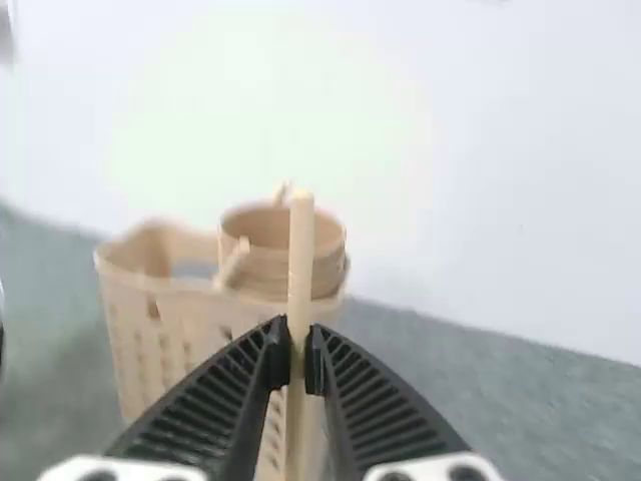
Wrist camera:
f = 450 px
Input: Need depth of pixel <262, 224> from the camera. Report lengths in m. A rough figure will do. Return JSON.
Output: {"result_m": 0.30}
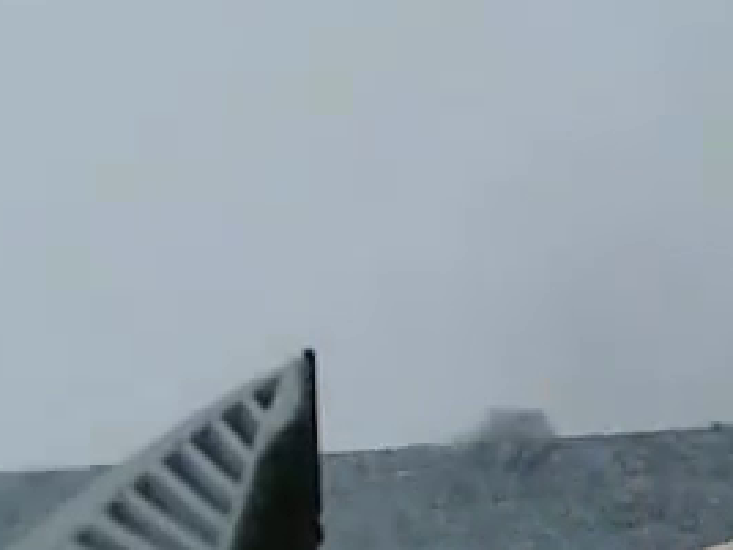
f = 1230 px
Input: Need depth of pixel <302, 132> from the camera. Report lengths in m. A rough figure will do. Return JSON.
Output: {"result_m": 0.45}
